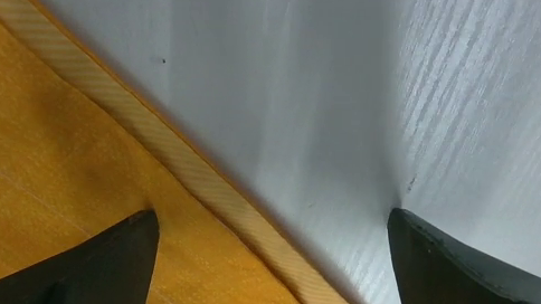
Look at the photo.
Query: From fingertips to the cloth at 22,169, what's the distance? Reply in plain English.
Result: Right now, the cloth at 22,169 is 81 mm from the gripper tips.
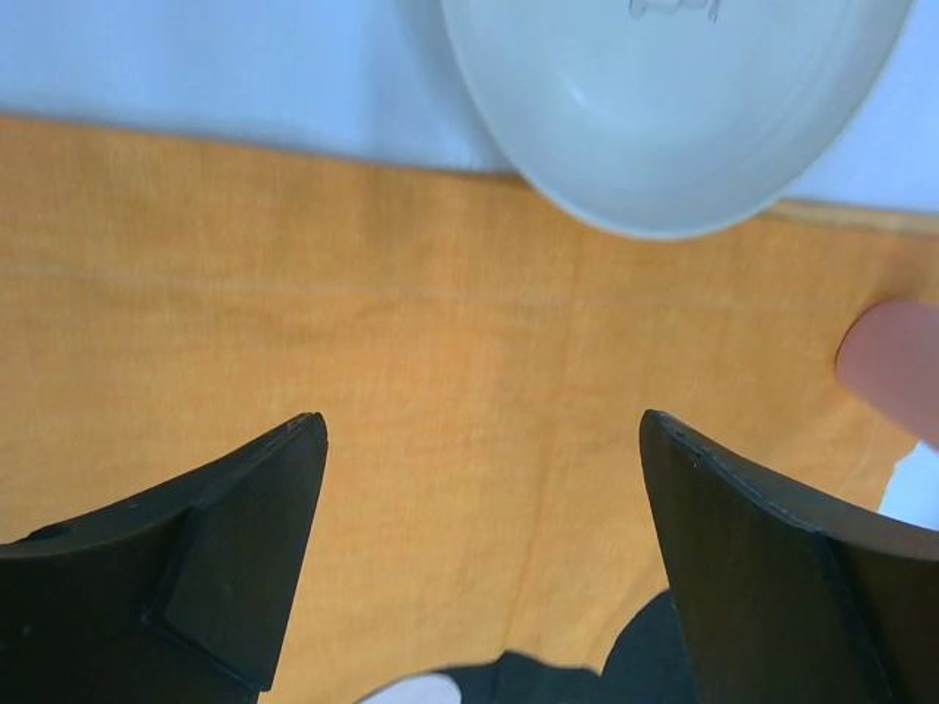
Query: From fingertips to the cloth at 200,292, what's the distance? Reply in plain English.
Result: Right now, the cloth at 200,292 is 121 mm from the gripper tips.
